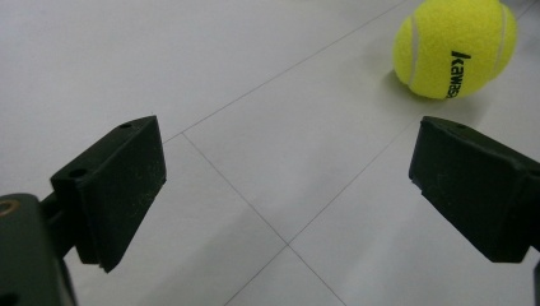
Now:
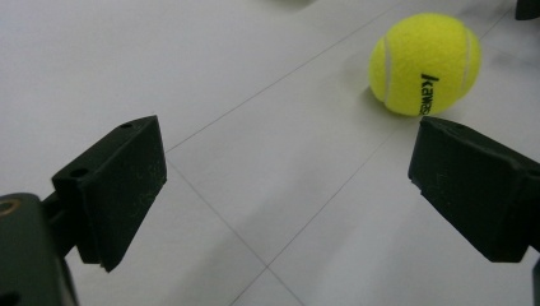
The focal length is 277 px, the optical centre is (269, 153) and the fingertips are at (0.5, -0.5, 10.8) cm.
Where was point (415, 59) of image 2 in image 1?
[445, 36]
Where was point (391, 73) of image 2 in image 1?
[418, 51]
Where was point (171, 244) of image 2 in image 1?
[190, 218]
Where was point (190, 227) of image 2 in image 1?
[209, 203]
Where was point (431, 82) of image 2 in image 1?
[461, 60]
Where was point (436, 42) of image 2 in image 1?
[469, 17]
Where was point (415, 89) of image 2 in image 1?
[444, 68]
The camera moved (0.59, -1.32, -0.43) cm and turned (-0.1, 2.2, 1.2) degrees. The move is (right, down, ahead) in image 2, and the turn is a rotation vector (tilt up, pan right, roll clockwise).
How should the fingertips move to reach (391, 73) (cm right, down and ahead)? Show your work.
Same point in image 1: (418, 51)
Lens distortion: small
Corrected for the turn = (418, 51) rotated by (0.1, -2.2, -1.2) degrees = (403, 50)
Disparity in y = 50 - 73 = -23 px
Pixels from centre = 50 - 153 = -103 px
Depth = (focal length * move down - pixels from centre * move ahead) / disparity = (277 * (-1.32) - (-103) * (-0.43)) / (-23) = (-365.64 - 44.29) / (-23) = -409.93 / (-23) = 17.8 cm
Right of the camera = (x - centre x) * depth / focal length = (391 - 269) * 17.8 / 277 = 7.8 cm
Down from the camera = (y - centre y) * depth / focal length = (73 - 153) * 17.8 / 277 = -5.1 cm
Offset = (right, down, depth) - fingertips = (7.8, -5.1, 17.8) - (0.5, -0.5, 10.8) = (7.3, -4.6, 7.0) cm
Would closing now pinch that exact spot? no
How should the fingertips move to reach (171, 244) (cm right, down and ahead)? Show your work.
Same point in image 1: (190, 218)
Lens distortion: small
Corrected for the turn = (190, 218) rotated by (0.1, -2.2, -1.2) degrees = (180, 220)
Disparity in y = 220 - 244 = -24 px
Pixels from centre = 220 - 153 = 67 px
Depth = (focal length * move down - pixels from centre * move ahead) / disparity = (277 * (-1.32) - 67 * (-0.43)) / (-24) = (-365.64 - (-28.81)) / (-24) = -336.83 / (-24) = 14.0 cm
Right of the camera = (x - centre x) * depth / focal length = (171 - 269) * 14.0 / 277 = -5.0 cm
Down from the camera = (y - centre y) * depth / focal length = (244 - 153) * 14.0 / 277 = 4.6 cm
Offset = (right, down, depth) - fingertips = (-5.0, 4.6, 14.0) - (0.5, -0.5, 10.8) = (-5.5, 5.1, 3.2) cm
Would closing now pinch that exact spot? no
